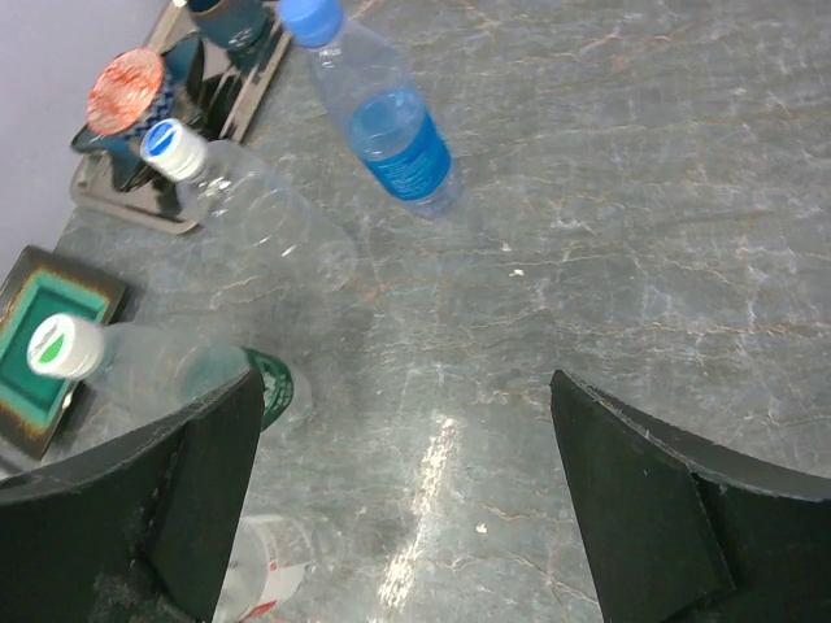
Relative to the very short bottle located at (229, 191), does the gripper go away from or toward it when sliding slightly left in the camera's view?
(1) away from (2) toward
2
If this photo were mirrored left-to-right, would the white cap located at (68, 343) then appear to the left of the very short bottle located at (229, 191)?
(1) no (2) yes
1
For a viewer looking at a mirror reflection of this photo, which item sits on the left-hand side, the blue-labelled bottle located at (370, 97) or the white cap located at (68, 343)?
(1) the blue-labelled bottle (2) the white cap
1
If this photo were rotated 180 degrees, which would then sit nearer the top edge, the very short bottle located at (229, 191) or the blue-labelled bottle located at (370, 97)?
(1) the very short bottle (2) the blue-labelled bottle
1
